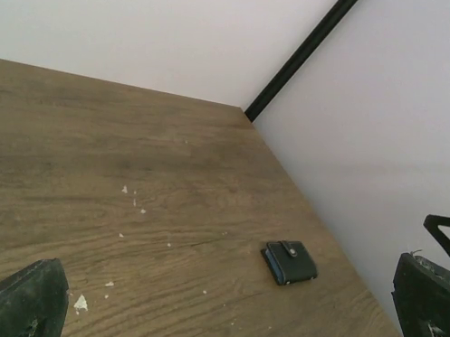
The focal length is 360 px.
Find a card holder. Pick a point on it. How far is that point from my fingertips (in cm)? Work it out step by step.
Where the fingertips would meet: at (230, 278), depth ≈ 9.5 cm
Card holder: at (288, 263), depth ≈ 63.5 cm
Forward = object depth - fingertip depth = 63.5 - 9.5 = 54.0 cm
Right of the fingertips ≈ 10.7 cm
Down from the fingertips ≈ 17.0 cm
Distance = √(forward² + right² + down²) = √(54.0² + 10.7² + 17.0²) = 57.6 cm
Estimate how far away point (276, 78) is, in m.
1.018
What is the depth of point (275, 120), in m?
1.040
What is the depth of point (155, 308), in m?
0.444
